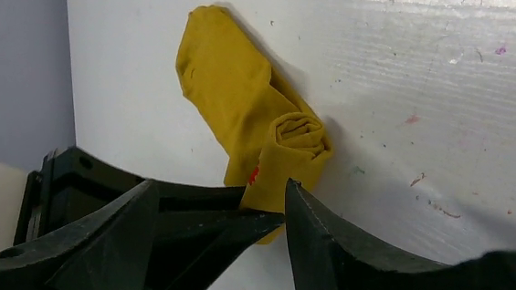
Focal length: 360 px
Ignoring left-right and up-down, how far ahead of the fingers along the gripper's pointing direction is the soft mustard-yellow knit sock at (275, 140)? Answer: The soft mustard-yellow knit sock at (275, 140) is 1.4 inches ahead.
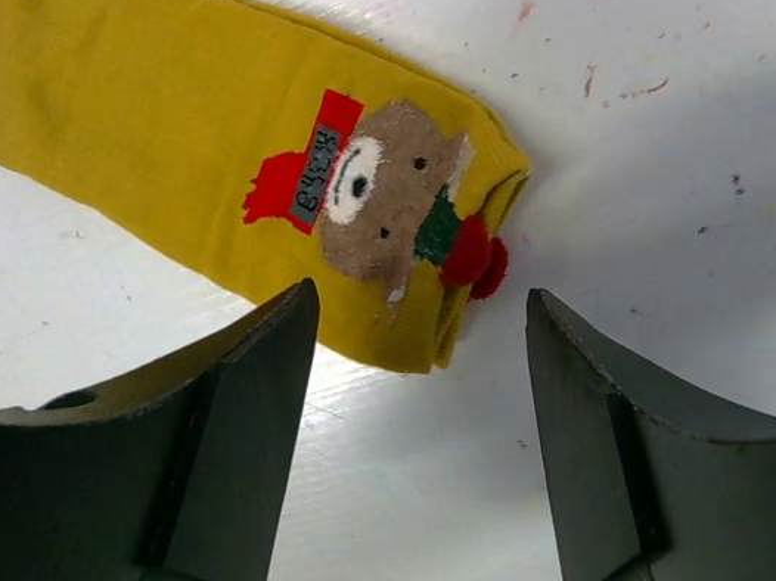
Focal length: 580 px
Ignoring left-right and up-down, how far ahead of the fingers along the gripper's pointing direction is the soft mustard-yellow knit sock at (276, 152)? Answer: The soft mustard-yellow knit sock at (276, 152) is 1.7 inches ahead.
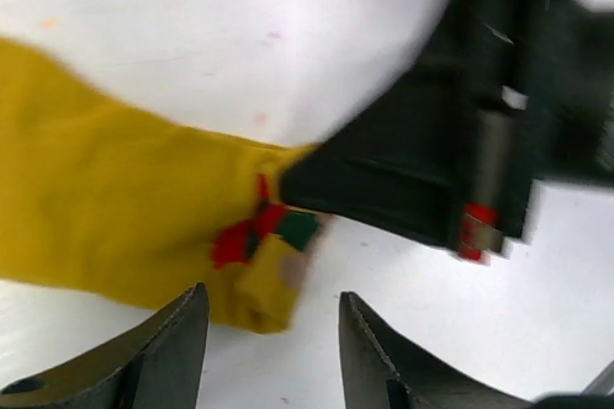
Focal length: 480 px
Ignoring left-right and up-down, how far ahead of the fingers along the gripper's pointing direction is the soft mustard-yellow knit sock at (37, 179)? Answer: The soft mustard-yellow knit sock at (37, 179) is 1.8 inches ahead.
